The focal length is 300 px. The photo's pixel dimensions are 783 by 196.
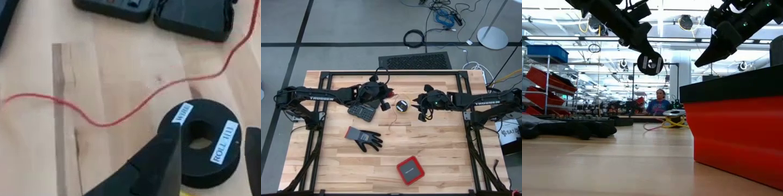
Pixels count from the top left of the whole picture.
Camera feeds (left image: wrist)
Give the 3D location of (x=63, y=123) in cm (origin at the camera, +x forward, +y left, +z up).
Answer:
(28.8, 5.8, -2.2)

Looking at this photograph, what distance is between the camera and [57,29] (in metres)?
0.344

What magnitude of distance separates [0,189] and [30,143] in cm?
4.1

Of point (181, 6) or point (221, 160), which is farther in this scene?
point (181, 6)

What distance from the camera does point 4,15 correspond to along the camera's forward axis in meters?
0.335

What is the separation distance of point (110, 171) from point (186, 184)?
0.213 feet

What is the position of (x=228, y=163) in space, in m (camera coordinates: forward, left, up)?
(0.222, -0.074, -0.050)

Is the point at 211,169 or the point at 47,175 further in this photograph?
the point at 47,175

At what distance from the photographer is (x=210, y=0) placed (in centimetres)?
36.9

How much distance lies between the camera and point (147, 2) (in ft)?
1.130

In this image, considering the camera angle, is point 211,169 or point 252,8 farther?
point 252,8

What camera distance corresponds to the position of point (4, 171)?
0.875 feet

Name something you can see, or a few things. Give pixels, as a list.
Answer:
- black yellow-wire spool (203, 143)

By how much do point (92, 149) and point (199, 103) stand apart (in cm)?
10.1

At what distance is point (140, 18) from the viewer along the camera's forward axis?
1.129 ft

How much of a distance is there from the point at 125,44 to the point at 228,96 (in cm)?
12.4

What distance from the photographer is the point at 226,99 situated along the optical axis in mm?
301

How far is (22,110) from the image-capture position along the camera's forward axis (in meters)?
0.294
